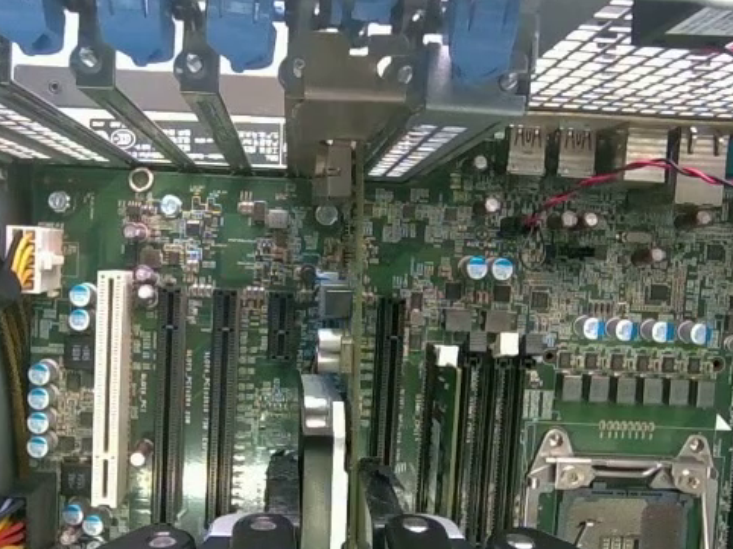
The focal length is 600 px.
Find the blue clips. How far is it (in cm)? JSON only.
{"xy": [134, 5], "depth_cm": 10.0}
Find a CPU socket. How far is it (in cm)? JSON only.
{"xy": [619, 499], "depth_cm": 23.1}
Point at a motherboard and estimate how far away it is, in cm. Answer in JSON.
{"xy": [543, 271], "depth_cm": 22.7}
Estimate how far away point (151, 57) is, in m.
0.110
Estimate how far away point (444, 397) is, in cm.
21.1
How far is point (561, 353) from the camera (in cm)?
22.9
